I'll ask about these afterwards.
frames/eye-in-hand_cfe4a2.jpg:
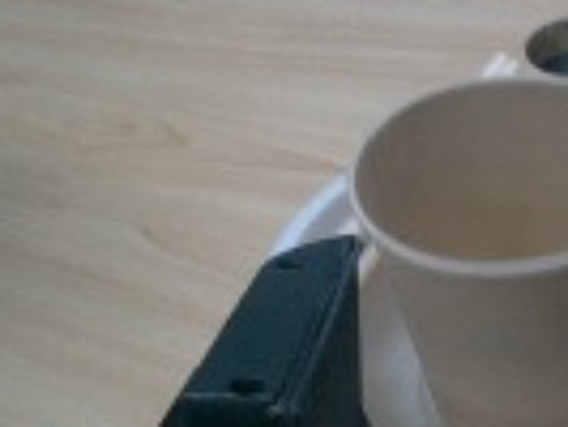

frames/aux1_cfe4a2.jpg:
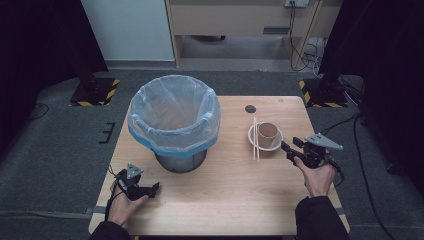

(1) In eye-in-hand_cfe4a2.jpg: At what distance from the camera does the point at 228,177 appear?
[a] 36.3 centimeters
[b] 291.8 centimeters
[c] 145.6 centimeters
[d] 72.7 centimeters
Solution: a
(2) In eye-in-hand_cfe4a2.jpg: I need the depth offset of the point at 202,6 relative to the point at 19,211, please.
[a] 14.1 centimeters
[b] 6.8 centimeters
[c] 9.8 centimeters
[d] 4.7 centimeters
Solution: c
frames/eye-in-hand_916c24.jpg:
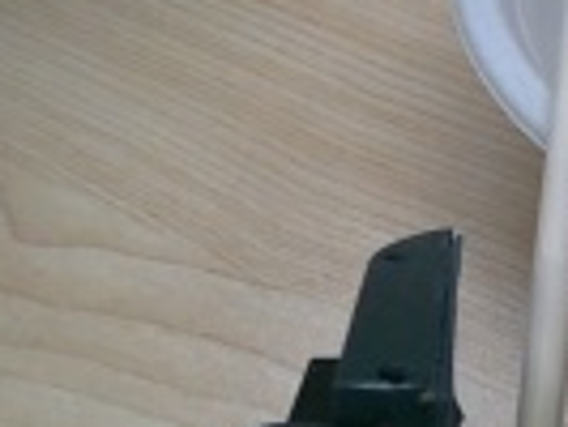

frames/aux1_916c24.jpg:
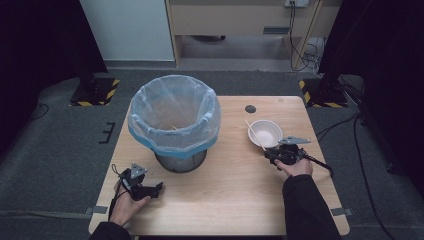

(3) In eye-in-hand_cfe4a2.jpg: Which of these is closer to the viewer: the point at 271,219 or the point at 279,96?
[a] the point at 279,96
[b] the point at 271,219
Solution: b
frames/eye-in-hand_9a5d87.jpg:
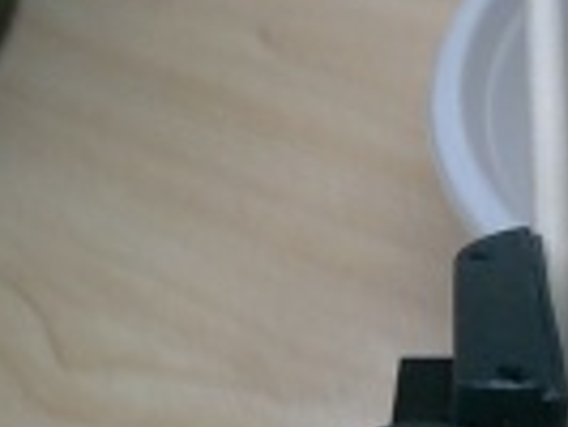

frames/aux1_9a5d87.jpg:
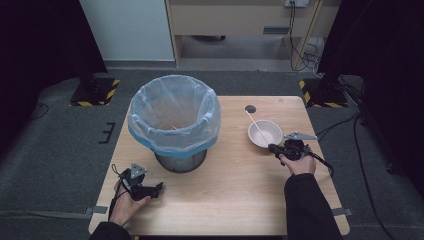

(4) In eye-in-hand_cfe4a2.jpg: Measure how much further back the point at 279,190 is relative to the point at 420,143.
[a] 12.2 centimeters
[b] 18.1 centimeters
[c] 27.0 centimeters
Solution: a
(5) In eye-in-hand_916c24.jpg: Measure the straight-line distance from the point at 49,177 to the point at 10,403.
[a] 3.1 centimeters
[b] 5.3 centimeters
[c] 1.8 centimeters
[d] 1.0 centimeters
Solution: b
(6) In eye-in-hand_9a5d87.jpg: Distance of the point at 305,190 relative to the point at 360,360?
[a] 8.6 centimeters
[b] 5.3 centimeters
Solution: b
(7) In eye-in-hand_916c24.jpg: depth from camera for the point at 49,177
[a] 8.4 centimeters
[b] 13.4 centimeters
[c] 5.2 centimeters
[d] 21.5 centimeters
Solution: d
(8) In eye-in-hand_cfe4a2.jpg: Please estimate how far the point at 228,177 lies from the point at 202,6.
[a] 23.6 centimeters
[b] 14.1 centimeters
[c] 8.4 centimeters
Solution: b
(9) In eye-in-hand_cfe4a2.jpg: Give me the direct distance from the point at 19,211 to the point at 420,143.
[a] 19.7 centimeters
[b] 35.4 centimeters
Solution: a
